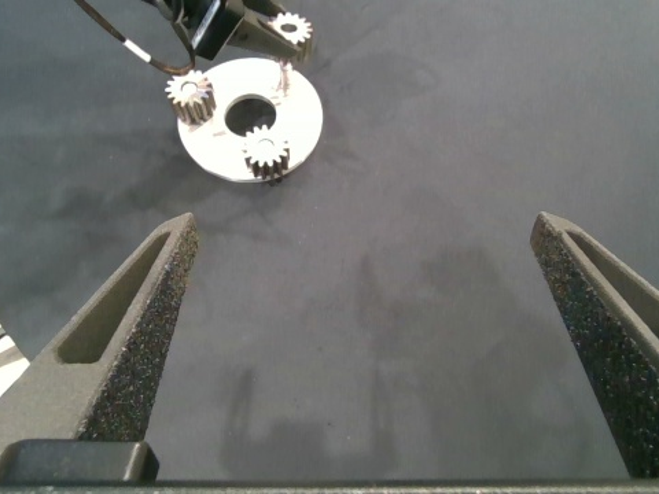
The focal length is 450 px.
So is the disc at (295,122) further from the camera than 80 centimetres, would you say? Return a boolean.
False
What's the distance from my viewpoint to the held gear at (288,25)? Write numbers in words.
Thirty-eight centimetres.
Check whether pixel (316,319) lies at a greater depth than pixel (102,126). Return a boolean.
False
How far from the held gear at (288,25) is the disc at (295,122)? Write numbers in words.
Eight centimetres.
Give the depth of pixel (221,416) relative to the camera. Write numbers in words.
Thirty-four centimetres.
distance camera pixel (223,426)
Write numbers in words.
Thirty-four centimetres.
